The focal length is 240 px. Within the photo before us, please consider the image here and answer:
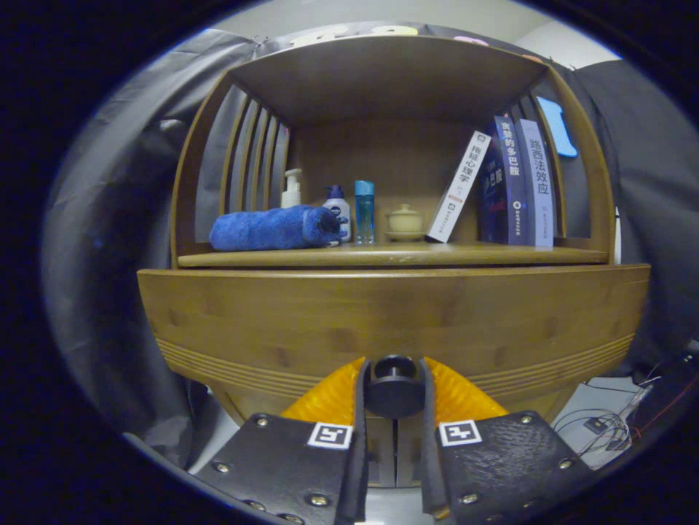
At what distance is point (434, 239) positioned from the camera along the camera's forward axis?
38.9 centimetres

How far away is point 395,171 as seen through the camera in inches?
20.80

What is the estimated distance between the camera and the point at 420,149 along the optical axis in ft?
1.675

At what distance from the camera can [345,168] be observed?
1.800ft

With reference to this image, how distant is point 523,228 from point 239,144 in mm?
529

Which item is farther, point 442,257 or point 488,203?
point 488,203

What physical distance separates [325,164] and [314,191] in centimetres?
8.5

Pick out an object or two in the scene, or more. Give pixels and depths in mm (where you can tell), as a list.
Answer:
- wooden drawer (390, 320)
- rolled blue towel (274, 227): 276 mm
- lidded cup (405, 221): 435 mm

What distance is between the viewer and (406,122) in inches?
19.96

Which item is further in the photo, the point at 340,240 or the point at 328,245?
the point at 340,240

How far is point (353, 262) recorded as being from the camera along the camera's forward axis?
20.3cm

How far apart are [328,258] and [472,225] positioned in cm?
43.3

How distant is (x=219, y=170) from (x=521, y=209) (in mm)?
766

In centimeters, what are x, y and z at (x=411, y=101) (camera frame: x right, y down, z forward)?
(11.3, -42.1, 40.9)

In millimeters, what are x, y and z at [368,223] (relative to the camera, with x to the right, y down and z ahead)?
(37, -90, 475)

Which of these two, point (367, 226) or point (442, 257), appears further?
point (367, 226)

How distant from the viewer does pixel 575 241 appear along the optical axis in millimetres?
221

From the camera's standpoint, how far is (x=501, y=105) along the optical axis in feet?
1.116
